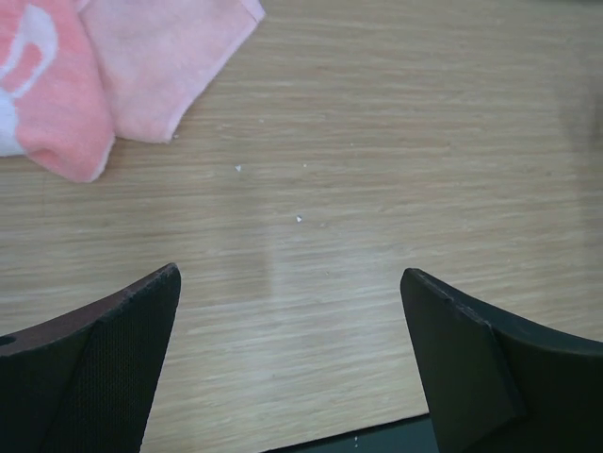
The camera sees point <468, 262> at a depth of 16 in.
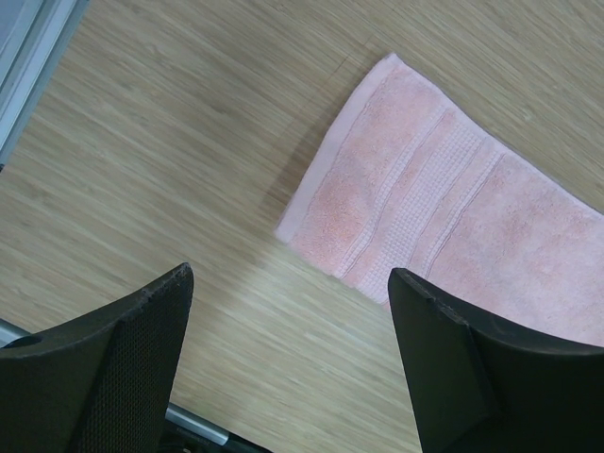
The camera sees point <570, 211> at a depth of 13 in.
